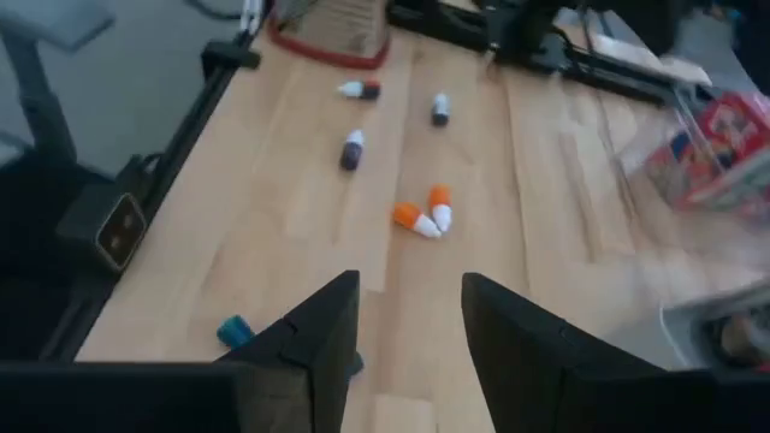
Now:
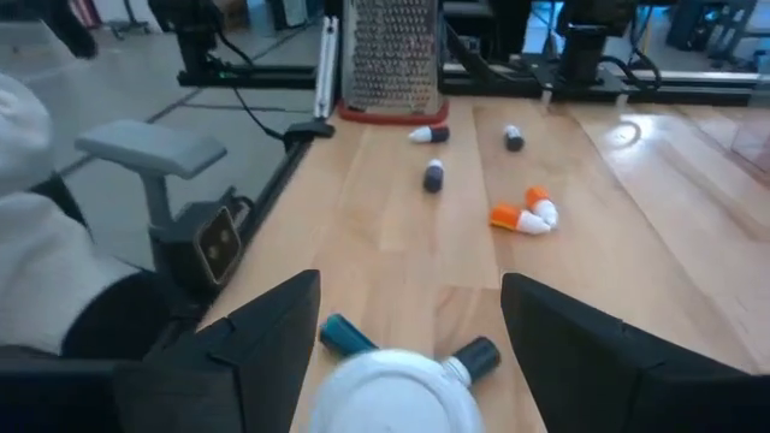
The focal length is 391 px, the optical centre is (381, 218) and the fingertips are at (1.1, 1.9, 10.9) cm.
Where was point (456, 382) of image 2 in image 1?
out of view
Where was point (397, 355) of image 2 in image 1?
out of view
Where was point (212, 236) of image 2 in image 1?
[113, 227]
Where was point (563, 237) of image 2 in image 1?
[450, 243]
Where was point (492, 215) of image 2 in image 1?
[395, 212]
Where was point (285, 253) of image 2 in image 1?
[193, 229]
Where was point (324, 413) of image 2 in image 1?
out of view
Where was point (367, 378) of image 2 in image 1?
out of view
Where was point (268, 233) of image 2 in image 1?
[174, 202]
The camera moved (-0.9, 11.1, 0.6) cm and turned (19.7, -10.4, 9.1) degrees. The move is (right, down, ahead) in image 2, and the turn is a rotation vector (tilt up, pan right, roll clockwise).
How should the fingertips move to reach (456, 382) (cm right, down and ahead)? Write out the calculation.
Same point in image 1: out of view, so can't triangulate
Depth by eye ≈ 10.3 cm
Right of the camera = (x − centre x) × depth / focal length = (456 − 381) × 10.3 / 391 = 2.0 cm
Down from the camera = (y − centre y) × depth / focal length = (382 − 218) × 10.3 / 391 = 4.3 cm
From the fingertips = (right, down, depth) − fingertips = (2.0, 4.3, 10.3) − (1.1, 1.9, 10.9) = (0.9, 2.4, -0.6) cm
If I closed now, would that point be between the fingertips? no
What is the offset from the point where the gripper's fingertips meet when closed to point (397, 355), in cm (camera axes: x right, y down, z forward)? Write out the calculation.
Same point in image 1: out of view, so can't triangulate
Depth by eye ≈ 11.0 cm
Right of the camera = (x − centre x) × depth / focal length = (397 − 381) × 11.0 / 391 = 0.5 cm
Down from the camera = (y − centre y) × depth / focal length = (355 − 218) × 11.0 / 391 = 3.9 cm
From the fingertips = (right, down, depth) − fingertips = (0.5, 3.9, 11.0) − (1.1, 1.9, 10.9) = (-0.6, 2.0, 0.1) cm
If I closed now, would that point be between the fingertips? no
